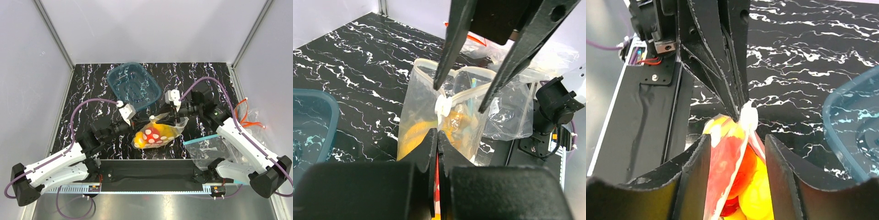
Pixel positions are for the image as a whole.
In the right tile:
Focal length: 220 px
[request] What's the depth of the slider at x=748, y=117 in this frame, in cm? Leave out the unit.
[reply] 16.2
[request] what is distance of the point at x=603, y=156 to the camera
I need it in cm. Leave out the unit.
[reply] 42.1
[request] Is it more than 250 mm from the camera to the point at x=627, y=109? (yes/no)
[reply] yes
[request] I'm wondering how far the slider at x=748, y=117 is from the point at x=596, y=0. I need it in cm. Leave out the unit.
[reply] 67.5
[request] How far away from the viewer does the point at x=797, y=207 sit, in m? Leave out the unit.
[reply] 0.069
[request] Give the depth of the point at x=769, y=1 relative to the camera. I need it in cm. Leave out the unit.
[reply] 65.1
